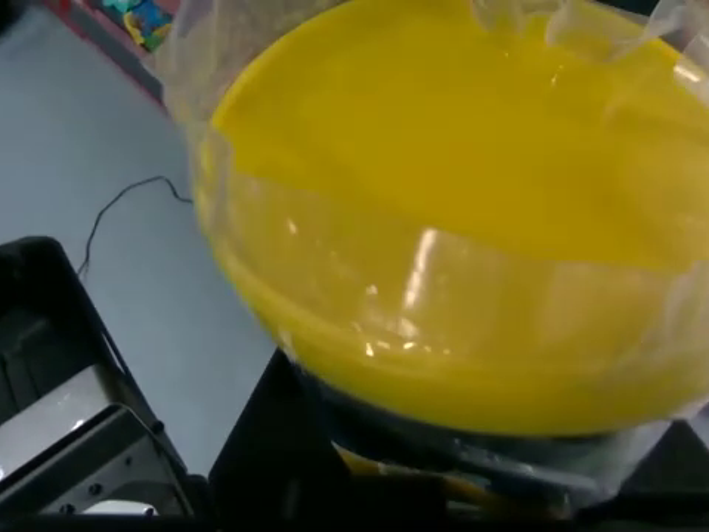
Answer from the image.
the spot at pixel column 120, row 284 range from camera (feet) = 5.3
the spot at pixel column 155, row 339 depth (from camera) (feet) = 4.8
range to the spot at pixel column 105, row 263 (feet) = 5.5
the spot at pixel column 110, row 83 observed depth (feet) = 6.8
